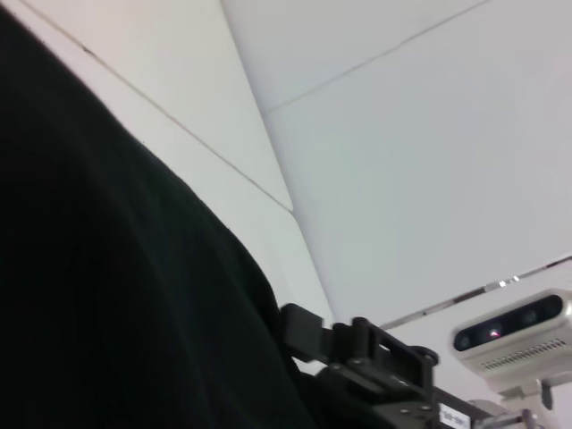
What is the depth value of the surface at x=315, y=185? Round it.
82 centimeters
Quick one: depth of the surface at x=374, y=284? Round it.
76 centimeters
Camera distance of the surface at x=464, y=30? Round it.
79 centimeters
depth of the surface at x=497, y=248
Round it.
71 centimeters
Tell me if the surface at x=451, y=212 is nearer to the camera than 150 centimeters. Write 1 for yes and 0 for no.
1
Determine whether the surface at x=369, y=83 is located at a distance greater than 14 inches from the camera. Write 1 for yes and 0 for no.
1
